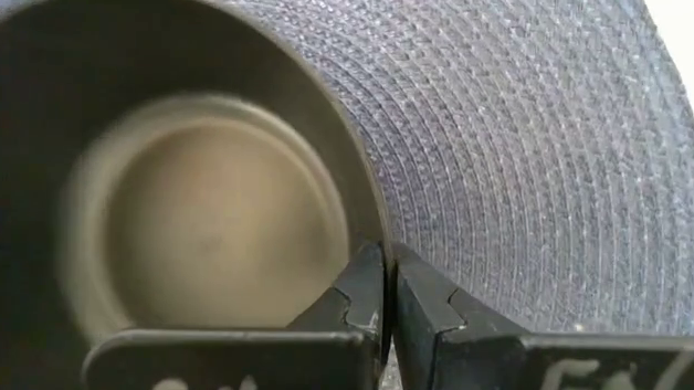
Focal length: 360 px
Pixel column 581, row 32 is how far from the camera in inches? 5.1 inches.
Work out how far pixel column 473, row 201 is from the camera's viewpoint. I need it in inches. 5.4 inches.
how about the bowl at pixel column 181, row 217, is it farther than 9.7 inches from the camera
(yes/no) No.
